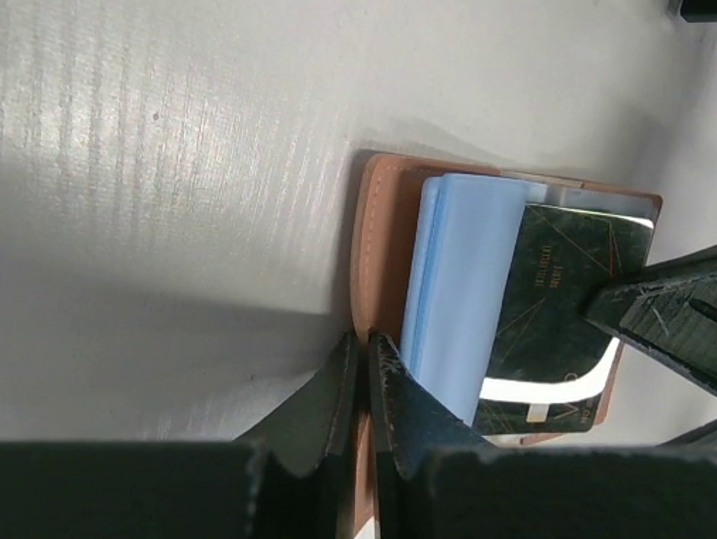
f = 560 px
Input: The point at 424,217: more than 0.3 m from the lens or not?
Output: No
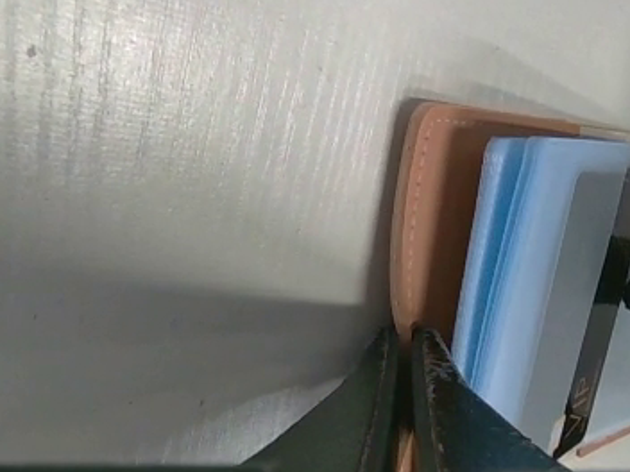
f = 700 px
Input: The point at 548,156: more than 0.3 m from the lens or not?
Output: No
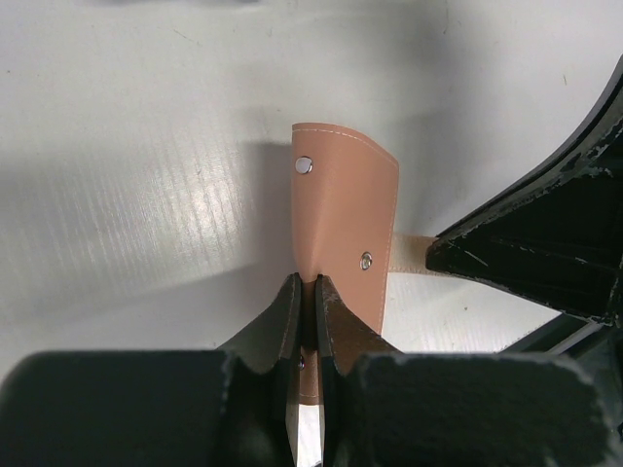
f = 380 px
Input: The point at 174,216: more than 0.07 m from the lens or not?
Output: Yes
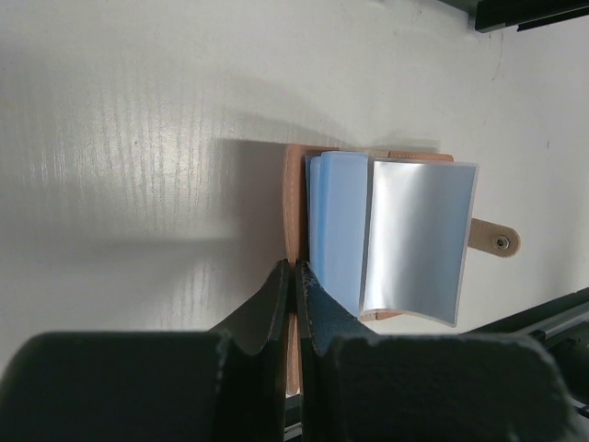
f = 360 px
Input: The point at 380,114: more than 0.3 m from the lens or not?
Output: No
